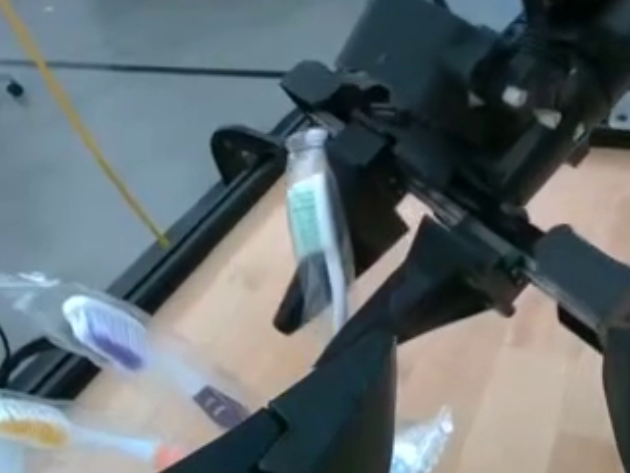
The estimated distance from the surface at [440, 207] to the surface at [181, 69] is 3208 millimetres.
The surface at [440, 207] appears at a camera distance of 241 millimetres.
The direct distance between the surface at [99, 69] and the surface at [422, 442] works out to 3536 millimetres.
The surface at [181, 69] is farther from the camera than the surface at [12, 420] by 3062 millimetres.
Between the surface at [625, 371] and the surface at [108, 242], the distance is 2205 millimetres.
